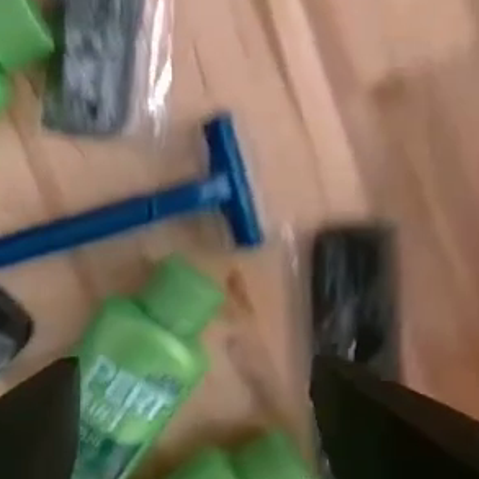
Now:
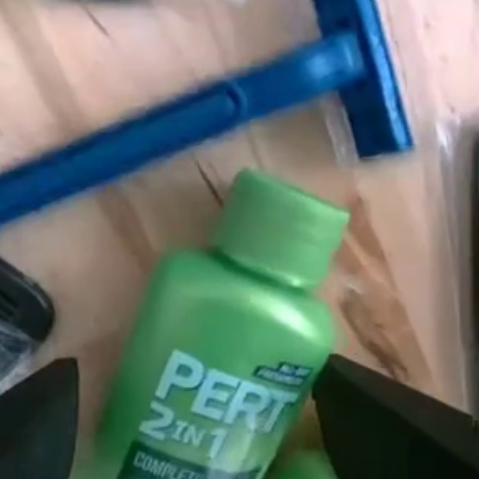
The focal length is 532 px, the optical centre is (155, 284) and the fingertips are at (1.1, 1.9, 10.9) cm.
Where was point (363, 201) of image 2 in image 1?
[240, 274]
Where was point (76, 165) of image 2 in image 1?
[54, 236]
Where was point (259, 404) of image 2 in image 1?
[146, 399]
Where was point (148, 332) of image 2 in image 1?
[89, 346]
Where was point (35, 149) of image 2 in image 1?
[30, 223]
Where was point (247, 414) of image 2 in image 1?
[138, 405]
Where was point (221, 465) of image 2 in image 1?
[115, 436]
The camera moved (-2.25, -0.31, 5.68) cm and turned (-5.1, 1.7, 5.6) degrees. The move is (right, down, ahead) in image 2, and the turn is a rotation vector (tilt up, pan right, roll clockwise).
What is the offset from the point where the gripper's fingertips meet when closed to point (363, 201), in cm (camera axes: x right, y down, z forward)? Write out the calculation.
In image 1: (240, 274)
Lens distortion: small
With the camera's turn undone = (240, 274) rotated by (5.1, -1.7, -5.6) degrees = (221, 219)
Disparity in x = 221 - 363 = -142 px
Pixels from centre = 221 - 155 = 66 px
Depth = (focal length * move right - pixels from centre * move ahead) / disparity = (532 * (-2.25) - 66 * 5.68) / (-142) = (-1197 - 374.88) / (-142) = -1571.88 / (-142) = 11.1 cm
Right of the camera = (x - centre x) * depth / focal length = (363 - 155) * 11.1 / 532 = 4.3 cm
Down from the camera = (y - centre y) * depth / focal length = (201 - 284) * 11.1 / 532 = -1.7 cm
Offset = (right, down, depth) - fingertips = (4.3, -1.7, 11.1) - (1.1, 1.9, 10.9) = (3.2, -3.6, 0.2) cm
If I closed now, would that point be between the fingertips? no
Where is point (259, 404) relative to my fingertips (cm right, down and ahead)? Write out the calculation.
In image 1: (146, 399)
Lens distortion: small
With the camera's turn undone = (146, 399) rotated by (5.1, -1.7, -5.6) degrees = (139, 351)
Disparity in x = 139 - 259 = -120 px
Pixels from centre = 139 - 155 = -16 px
Depth = (focal length * move right - pixels from centre * move ahead) / disparity = (532 * (-2.25) - (-16) * 5.68) / (-120) = (-1197 - (-90.88)) / (-120) = -1106.12 / (-120) = 9.2 cm
Right of the camera = (x - centre x) * depth / focal length = (259 - 155) * 9.2 / 532 = 1.8 cm
Down from the camera = (y - centre y) * depth / focal length = (404 - 284) * 9.2 / 532 = 2.1 cm
Offset = (right, down, depth) - fingertips = (1.8, 2.1, 9.2) - (1.1, 1.9, 10.9) = (0.7, 0.2, -1.7) cm
If I closed now, would that point be between the fingertips? yes
